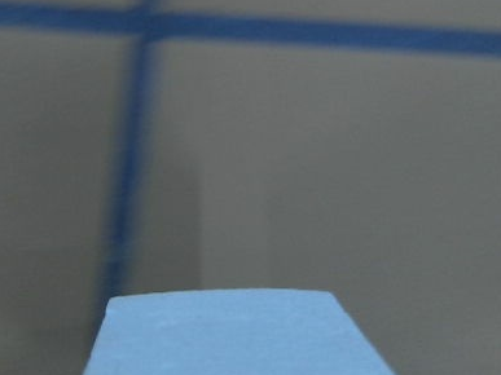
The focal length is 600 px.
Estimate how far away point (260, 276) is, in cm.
21.1
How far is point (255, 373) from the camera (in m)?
0.122
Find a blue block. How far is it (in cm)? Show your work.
Pixel: (242, 356)
Opposite edges: (91, 355), (378, 355)
Size in pixels = 378 − 91 = 287 px
True size ≈ 6.1 cm
Distance = focal length × true size / size in pixels = 600 × 6.1 / 287 = 12.8 cm
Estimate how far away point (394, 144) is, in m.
0.213
